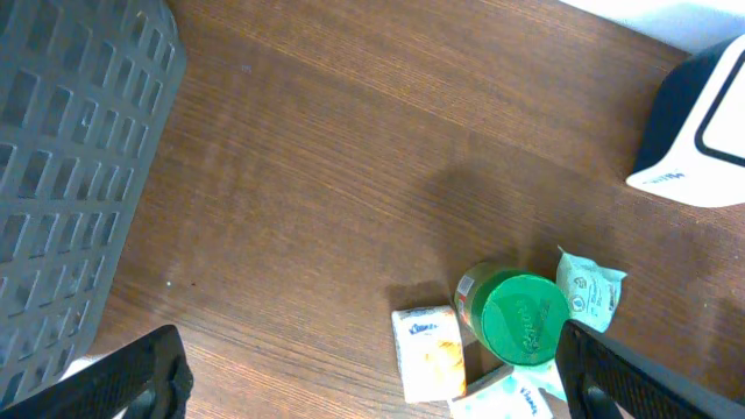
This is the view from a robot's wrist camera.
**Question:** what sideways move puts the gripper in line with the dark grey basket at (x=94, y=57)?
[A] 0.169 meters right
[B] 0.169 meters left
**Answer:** B

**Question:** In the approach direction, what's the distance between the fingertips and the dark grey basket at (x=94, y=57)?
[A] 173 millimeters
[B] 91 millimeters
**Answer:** A

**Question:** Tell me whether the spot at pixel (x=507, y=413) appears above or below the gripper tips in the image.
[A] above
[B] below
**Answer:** B

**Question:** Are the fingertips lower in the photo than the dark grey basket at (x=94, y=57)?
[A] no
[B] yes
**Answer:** B

